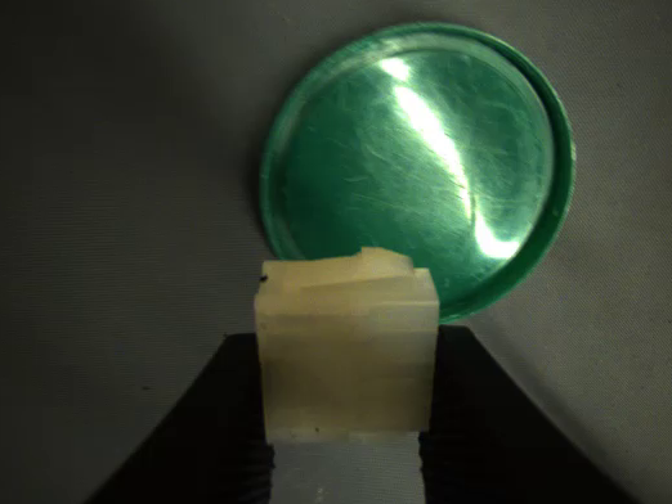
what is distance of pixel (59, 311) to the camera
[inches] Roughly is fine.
9
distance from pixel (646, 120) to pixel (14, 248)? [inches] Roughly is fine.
7
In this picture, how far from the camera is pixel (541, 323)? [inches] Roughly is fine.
10
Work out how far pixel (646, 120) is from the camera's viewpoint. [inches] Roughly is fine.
9
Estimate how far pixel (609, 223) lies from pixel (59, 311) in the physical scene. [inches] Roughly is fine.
7
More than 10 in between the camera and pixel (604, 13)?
No.
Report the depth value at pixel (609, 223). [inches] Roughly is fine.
9
